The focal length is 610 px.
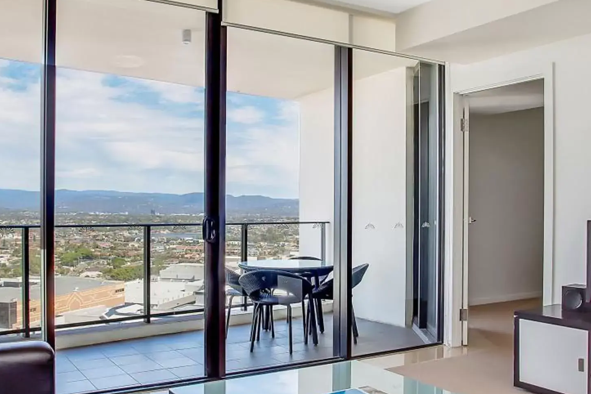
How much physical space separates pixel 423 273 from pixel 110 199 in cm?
274

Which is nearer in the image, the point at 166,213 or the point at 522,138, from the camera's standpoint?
the point at 166,213

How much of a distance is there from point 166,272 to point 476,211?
4.05 m

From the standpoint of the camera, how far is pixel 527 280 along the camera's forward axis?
7836mm

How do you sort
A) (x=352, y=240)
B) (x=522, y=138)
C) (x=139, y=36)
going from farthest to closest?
(x=522, y=138), (x=352, y=240), (x=139, y=36)

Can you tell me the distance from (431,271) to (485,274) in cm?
246

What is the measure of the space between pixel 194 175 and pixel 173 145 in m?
0.28

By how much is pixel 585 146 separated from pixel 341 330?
2.25 m

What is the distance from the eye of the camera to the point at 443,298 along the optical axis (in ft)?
17.2

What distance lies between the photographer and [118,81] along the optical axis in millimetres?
4106

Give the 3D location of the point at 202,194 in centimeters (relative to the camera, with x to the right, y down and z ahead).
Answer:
(-64, -1, 415)

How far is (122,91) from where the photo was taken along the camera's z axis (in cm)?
412

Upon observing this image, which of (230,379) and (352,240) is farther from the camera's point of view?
(352,240)

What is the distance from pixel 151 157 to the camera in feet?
13.9

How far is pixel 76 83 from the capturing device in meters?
3.77

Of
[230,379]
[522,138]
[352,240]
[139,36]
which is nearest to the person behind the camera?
[230,379]

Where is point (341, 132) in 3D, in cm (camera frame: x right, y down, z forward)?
(37, -51, 485)

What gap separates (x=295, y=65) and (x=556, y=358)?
286cm

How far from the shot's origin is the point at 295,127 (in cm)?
522

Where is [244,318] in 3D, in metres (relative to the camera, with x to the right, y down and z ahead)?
(-0.49, 1.17, 5.82)

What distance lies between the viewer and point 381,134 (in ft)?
18.3

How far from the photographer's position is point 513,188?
7.64 meters

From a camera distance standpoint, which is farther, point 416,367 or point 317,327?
point 317,327
